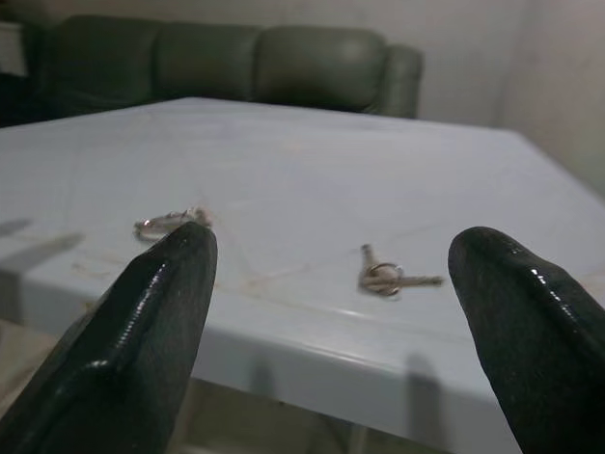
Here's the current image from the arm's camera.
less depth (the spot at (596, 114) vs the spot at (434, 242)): the spot at (434, 242)
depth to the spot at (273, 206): 345 mm
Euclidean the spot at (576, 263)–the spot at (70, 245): 355 mm
